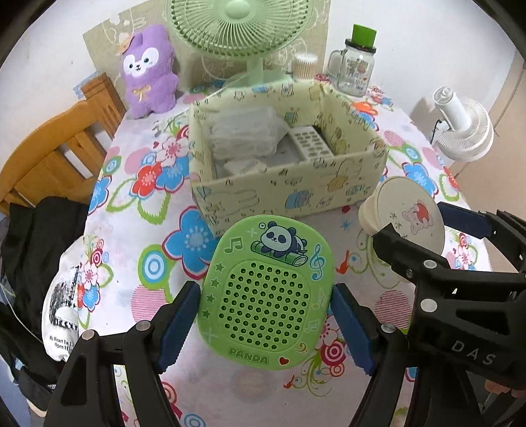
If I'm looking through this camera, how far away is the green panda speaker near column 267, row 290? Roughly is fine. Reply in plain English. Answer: 4 inches or so.
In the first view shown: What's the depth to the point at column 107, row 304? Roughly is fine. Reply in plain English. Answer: I'd say 8 inches.
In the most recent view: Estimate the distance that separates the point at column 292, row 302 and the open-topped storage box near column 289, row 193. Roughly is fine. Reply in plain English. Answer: That's roughly 4 inches.
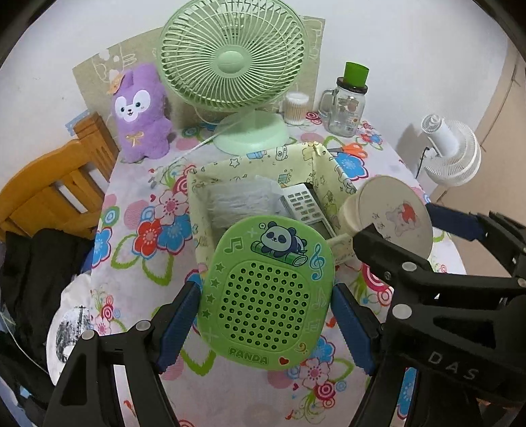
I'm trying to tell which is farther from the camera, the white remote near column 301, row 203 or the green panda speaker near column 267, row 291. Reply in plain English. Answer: The white remote is more distant.
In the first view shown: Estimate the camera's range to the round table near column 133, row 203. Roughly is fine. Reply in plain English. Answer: Roughly 11 inches from the viewpoint.
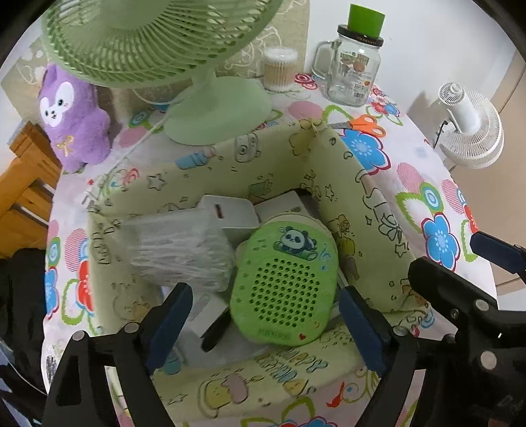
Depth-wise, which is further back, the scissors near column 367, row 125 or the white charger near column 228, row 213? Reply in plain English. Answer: That's the scissors.
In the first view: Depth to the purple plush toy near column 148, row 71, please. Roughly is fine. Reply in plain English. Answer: Around 12 inches.
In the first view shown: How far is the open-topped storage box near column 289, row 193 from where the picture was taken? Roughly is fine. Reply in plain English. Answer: Somewhere near 8 inches.
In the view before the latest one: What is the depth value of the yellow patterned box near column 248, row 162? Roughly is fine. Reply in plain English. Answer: It's about 11 inches away.
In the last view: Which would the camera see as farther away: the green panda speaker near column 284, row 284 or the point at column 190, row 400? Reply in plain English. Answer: the green panda speaker near column 284, row 284
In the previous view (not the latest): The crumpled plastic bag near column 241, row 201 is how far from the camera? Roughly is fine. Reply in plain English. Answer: Roughly 10 inches from the viewpoint.
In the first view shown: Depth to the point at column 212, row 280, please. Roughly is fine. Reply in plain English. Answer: The camera is 4 inches from the point at column 212, row 280.
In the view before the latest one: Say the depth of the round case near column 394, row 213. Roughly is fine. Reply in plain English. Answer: I'd say 5 inches.
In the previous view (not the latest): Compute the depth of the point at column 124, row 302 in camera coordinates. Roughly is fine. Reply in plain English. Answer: It's 10 inches away.
